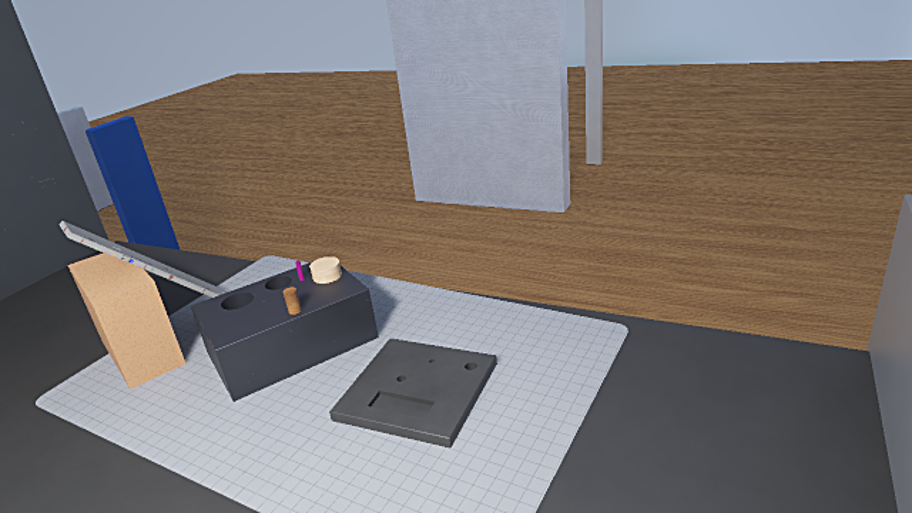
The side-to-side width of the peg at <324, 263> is 1.2 inches.
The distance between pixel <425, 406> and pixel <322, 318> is 5.6 inches.
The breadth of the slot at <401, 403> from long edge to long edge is 0.8 inches.
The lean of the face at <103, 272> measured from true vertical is 90 degrees.
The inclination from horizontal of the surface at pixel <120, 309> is 90 degrees.
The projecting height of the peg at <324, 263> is 0.6 inches.
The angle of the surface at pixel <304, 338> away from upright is 0 degrees.
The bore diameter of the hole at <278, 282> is 1.1 inches.
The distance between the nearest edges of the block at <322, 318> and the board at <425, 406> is 0.9 inches.
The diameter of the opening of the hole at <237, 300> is 1.3 inches.
